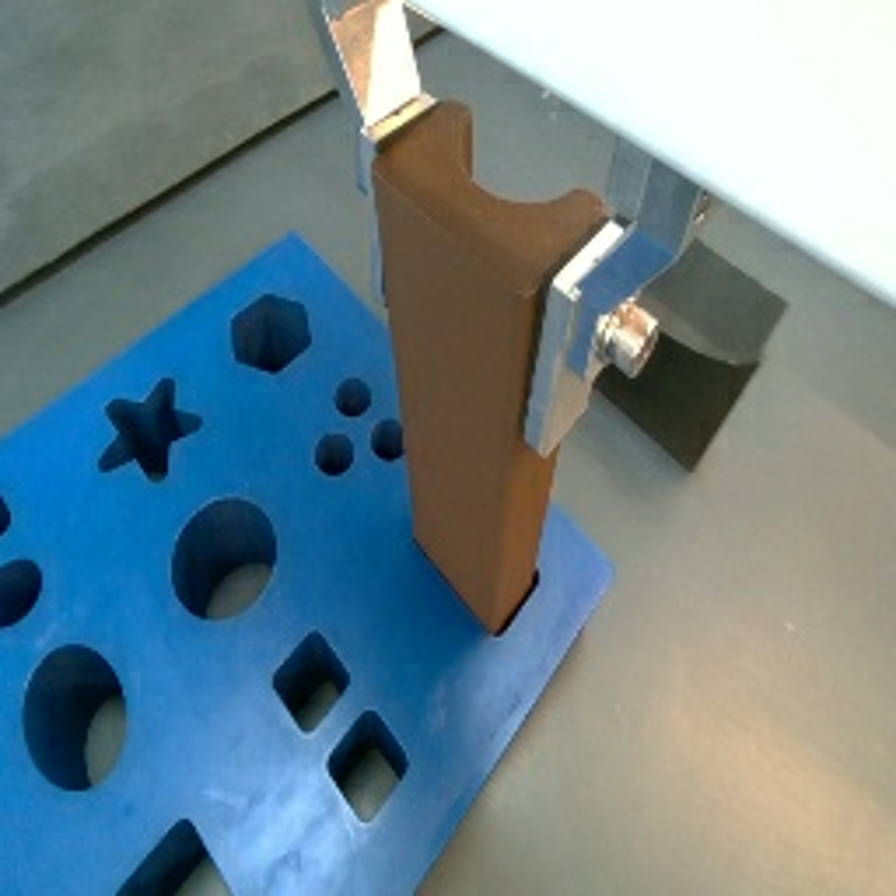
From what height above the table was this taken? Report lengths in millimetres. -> 258
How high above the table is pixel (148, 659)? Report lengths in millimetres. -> 50
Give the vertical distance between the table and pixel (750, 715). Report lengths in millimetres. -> 0
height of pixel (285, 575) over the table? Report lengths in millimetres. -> 50
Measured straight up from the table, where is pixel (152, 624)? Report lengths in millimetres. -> 50
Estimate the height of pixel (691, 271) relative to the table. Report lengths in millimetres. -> 22
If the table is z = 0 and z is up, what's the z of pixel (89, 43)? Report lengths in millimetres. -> 74
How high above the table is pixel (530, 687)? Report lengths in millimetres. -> 50
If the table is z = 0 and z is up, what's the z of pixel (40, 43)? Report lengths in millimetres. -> 81
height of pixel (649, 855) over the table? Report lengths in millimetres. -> 0
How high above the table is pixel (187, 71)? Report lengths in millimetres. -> 46
